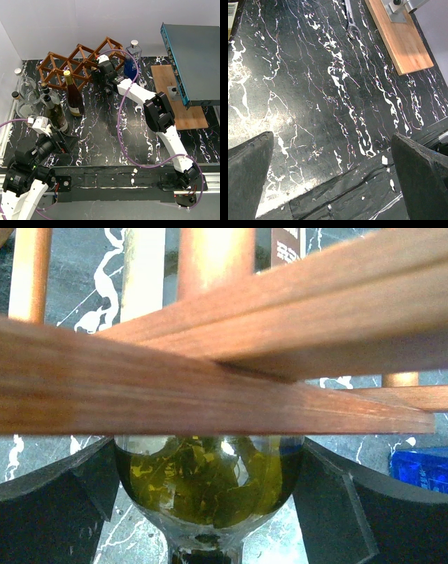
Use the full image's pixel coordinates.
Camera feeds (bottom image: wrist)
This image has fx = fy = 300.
Query: Which one's closer to the fingers, the green wine bottle near [207, 497] or the wine rack near [121, 389]?
a. the green wine bottle b. the wine rack
Result: a
